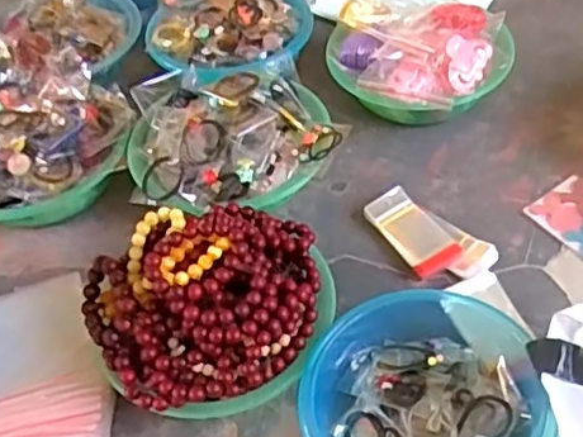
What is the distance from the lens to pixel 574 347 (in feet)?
1.976

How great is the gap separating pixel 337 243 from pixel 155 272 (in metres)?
0.251

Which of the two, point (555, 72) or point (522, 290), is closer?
point (522, 290)

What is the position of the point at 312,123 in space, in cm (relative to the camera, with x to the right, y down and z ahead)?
(2.6, -11.3, 91.0)

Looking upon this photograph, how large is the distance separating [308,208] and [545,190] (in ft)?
0.950

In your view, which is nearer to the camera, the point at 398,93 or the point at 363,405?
the point at 363,405

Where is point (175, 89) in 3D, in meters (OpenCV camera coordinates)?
(-0.146, -0.163, 0.977)

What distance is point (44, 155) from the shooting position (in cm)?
90.1

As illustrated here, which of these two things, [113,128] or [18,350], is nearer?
[18,350]

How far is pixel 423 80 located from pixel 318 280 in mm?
327

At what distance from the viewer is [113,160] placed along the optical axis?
0.923 meters

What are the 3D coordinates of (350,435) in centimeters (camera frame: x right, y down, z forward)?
(5.5, 20.1, 67.9)

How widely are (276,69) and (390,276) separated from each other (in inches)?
12.44

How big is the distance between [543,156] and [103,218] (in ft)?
1.839

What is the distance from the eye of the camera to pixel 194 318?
67.2cm

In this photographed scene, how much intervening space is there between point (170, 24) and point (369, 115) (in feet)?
0.999

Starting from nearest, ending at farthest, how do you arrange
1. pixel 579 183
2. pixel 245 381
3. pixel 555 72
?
pixel 245 381, pixel 579 183, pixel 555 72

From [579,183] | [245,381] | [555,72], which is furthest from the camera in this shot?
[555,72]

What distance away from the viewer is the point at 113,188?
3.229 ft

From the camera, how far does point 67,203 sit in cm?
91.2

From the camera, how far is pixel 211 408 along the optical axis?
2.240 ft

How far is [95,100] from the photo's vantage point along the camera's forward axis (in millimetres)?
964

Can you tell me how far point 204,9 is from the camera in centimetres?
107.2
